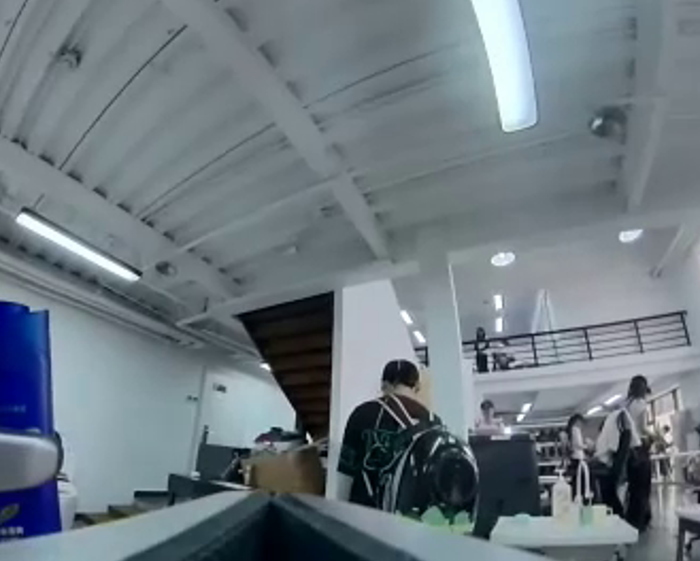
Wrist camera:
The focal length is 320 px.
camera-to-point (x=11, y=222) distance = 2.05m.
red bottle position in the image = Red bottle not visible.
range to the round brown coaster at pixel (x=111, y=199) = Not found.
